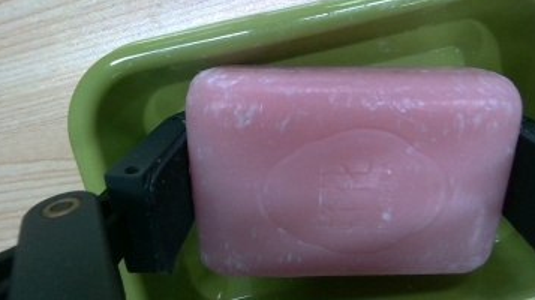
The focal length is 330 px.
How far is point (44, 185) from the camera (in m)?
0.118
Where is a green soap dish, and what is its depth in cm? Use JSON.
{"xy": [487, 17], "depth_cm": 9.0}
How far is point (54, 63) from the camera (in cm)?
11.3
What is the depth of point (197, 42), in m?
0.077
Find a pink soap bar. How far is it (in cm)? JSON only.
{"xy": [352, 158], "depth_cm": 7.0}
